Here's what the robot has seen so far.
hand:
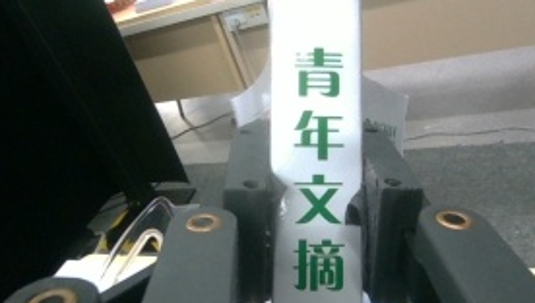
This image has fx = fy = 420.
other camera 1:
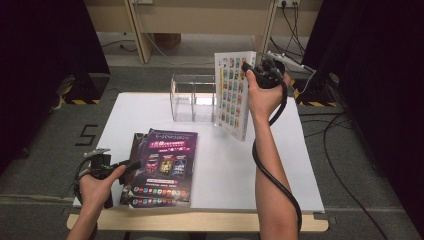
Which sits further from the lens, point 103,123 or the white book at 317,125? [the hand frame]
point 103,123
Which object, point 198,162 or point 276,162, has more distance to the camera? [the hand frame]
point 198,162
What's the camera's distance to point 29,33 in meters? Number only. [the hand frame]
1.31
